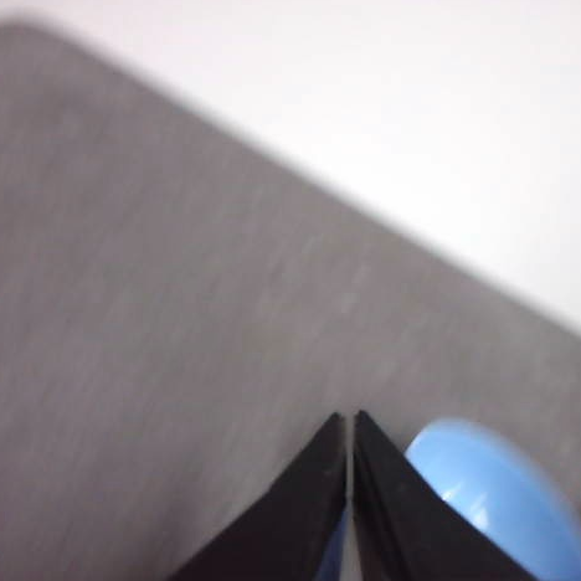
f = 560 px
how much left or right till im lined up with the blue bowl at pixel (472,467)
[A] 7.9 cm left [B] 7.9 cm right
[B] 7.9 cm right
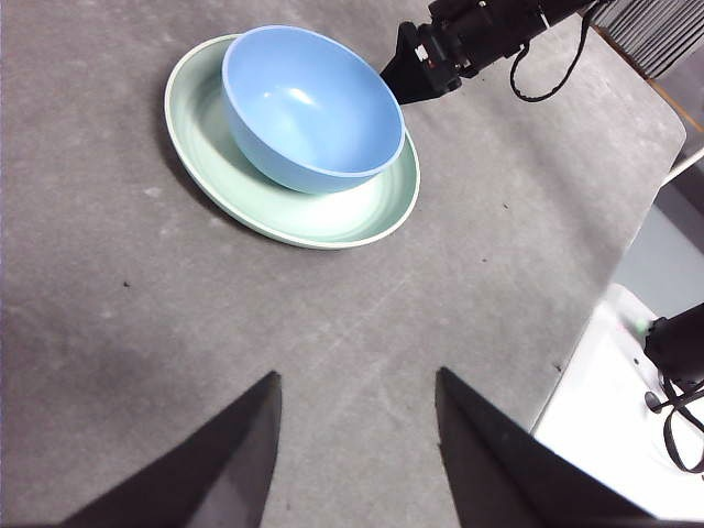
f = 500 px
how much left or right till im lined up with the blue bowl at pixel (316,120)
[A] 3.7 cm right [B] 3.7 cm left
[B] 3.7 cm left
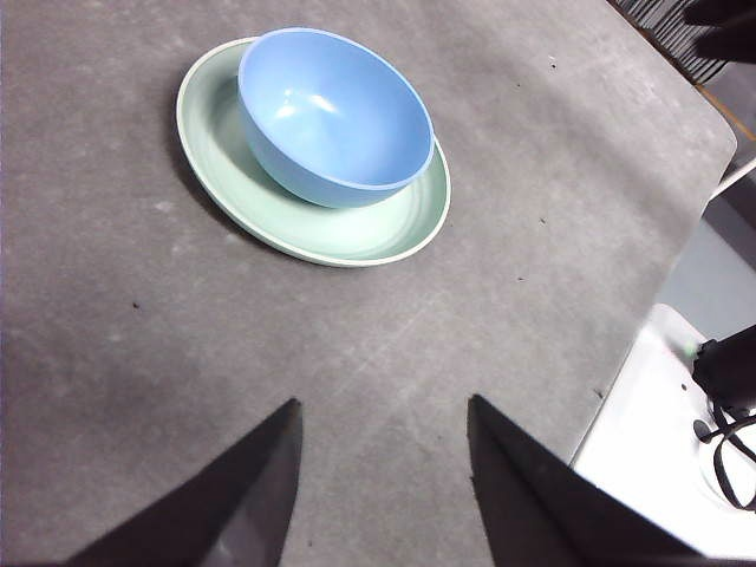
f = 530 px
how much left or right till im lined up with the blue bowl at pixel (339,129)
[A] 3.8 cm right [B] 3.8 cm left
[B] 3.8 cm left
